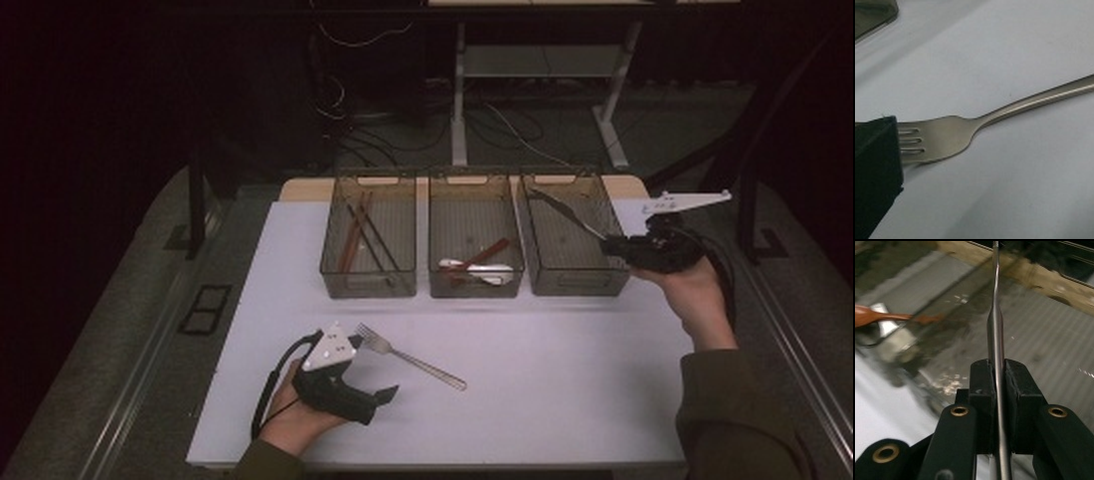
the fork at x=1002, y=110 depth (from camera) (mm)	153
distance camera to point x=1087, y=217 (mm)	122
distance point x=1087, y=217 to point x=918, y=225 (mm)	71
